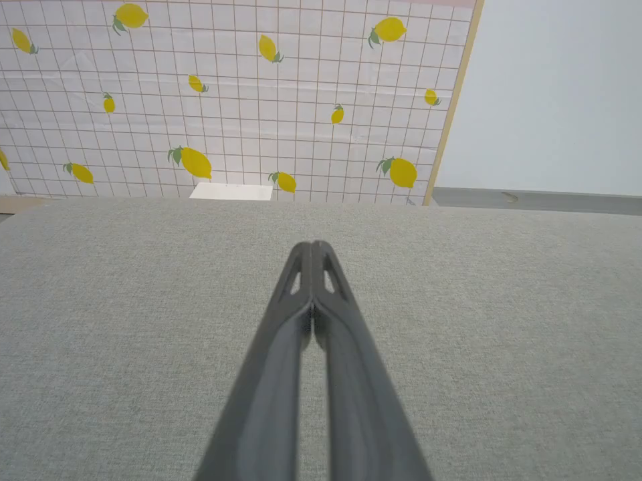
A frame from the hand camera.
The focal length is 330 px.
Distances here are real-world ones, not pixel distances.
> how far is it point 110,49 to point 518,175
129.3 centimetres
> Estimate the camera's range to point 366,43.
75.5 centimetres
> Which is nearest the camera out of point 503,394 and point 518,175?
point 503,394
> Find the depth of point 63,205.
41.8 centimetres
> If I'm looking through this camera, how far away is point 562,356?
26.3 centimetres
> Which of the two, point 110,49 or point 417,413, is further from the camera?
point 110,49
